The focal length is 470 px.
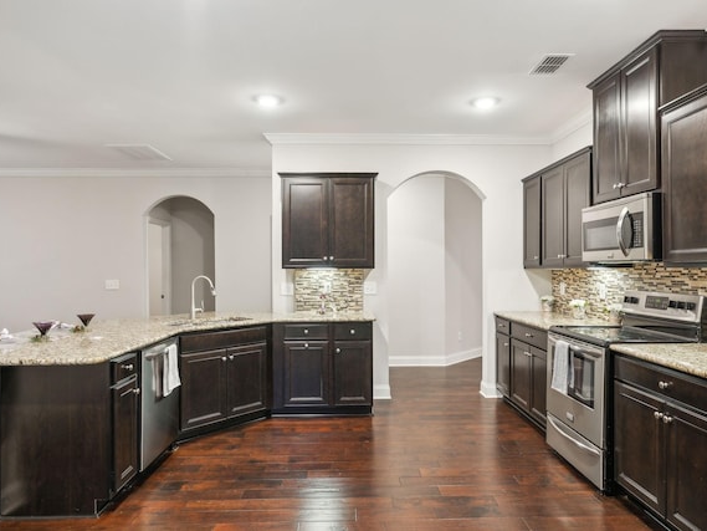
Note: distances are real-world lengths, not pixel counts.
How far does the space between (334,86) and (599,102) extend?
1913 millimetres

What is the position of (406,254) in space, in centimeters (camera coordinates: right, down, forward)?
(74, -15, 648)

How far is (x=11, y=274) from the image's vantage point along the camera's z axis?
21.0 feet

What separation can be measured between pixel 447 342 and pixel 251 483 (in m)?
4.04

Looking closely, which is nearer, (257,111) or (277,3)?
(277,3)

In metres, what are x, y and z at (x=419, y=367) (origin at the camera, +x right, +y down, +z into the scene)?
(0.89, 1.38, 6.35)

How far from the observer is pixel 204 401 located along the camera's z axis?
12.5 feet

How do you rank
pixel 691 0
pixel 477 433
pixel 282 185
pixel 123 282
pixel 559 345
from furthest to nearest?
pixel 123 282 > pixel 282 185 > pixel 477 433 > pixel 559 345 > pixel 691 0

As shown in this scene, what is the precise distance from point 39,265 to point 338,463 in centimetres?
541

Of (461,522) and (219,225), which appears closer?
(461,522)

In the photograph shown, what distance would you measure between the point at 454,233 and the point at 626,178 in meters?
3.61

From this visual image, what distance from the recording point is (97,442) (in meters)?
2.64

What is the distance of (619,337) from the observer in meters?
2.90

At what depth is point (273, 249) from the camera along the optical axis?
15.7ft

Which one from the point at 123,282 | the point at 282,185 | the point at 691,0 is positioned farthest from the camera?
the point at 123,282

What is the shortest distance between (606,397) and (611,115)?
1.85m

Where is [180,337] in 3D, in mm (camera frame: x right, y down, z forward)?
(-1345, 562, 3679)

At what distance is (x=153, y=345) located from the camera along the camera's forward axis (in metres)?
3.23

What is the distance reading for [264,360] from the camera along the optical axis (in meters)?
4.24

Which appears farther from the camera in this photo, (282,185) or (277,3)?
(282,185)

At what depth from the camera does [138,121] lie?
4411mm

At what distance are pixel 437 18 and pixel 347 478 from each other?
2812mm

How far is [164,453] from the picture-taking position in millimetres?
3435
